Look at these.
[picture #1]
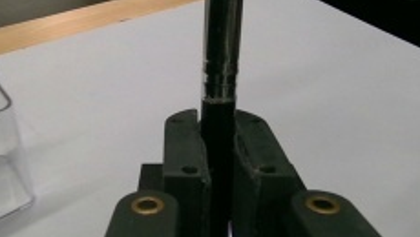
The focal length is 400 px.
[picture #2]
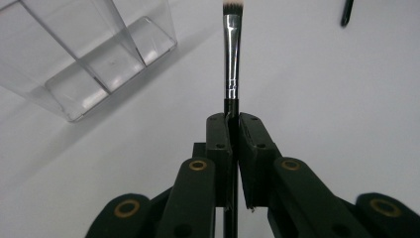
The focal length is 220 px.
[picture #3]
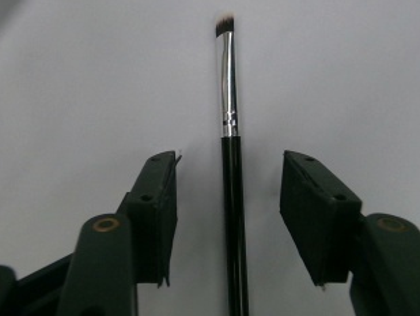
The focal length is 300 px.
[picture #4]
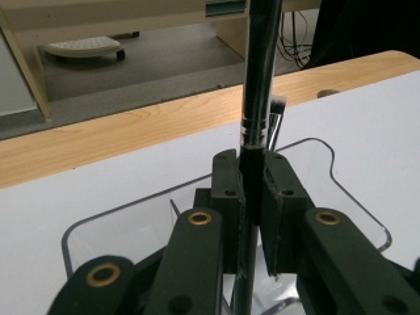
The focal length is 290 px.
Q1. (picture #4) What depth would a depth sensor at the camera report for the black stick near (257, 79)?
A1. About 78 mm

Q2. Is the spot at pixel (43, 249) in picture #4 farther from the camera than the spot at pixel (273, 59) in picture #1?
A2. No

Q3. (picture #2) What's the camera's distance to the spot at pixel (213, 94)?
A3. About 195 mm

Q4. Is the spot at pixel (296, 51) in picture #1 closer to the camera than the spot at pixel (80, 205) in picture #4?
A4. No

